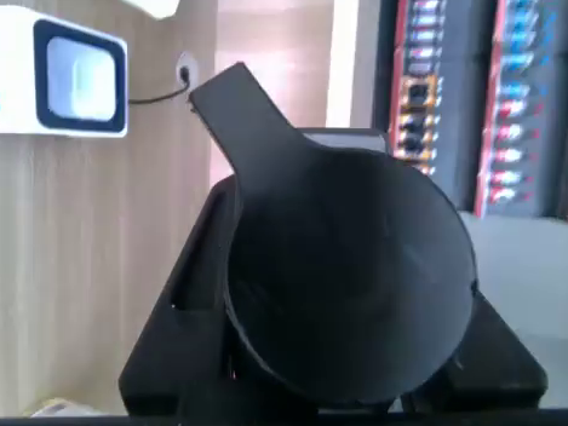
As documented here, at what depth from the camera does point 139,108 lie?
49.7cm

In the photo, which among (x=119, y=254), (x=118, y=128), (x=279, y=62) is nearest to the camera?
(x=118, y=128)

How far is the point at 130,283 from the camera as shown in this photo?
0.52m

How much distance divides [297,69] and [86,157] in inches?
13.70

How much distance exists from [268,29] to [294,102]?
0.13 meters

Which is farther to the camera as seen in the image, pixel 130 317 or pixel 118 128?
pixel 130 317

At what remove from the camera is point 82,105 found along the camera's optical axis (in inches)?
13.29

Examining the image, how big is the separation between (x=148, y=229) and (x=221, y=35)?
0.35m

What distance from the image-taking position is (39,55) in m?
0.30

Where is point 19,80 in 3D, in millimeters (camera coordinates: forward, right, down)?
(290, -203, -102)

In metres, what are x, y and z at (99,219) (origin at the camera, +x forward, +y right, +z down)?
(0.453, -0.217, 0.008)

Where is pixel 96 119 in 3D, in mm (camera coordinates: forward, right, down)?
(351, -172, -86)

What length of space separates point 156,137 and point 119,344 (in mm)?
282

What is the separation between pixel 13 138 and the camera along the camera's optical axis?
1.135ft

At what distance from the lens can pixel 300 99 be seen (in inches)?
24.37

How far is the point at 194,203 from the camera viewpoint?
64.1cm

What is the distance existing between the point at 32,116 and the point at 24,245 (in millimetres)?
137

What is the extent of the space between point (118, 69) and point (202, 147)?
286 mm

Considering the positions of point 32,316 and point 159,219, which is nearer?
point 32,316

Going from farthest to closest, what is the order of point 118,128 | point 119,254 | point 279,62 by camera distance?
point 279,62
point 119,254
point 118,128

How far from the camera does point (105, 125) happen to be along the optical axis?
1.181 ft

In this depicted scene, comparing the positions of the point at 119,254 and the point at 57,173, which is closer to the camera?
the point at 57,173

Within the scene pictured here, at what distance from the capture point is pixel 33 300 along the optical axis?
0.38 m
